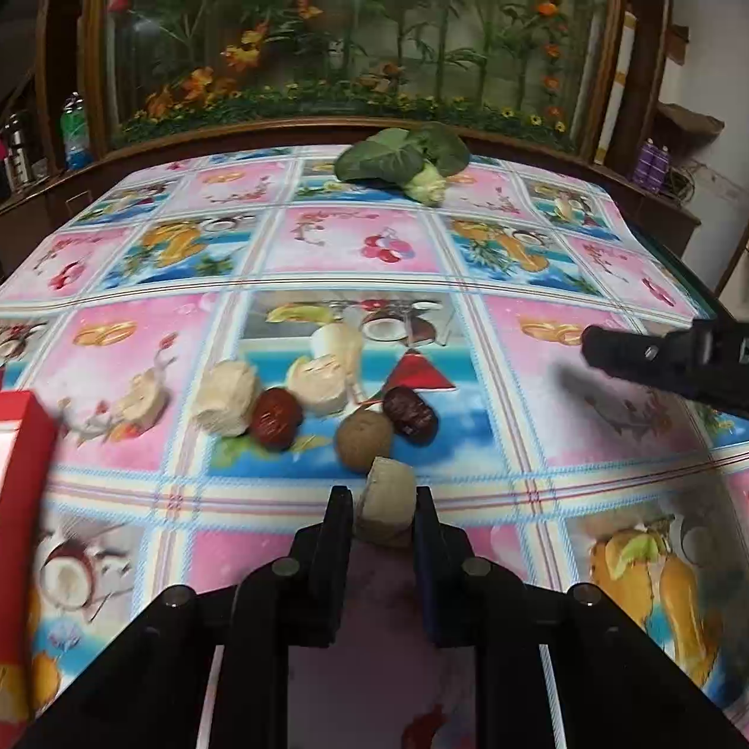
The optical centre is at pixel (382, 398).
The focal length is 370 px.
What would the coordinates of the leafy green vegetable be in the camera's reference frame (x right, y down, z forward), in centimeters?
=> (2.5, -23.8, 30.3)
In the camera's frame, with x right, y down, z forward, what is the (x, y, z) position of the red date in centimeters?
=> (-4.0, 0.6, 13.6)
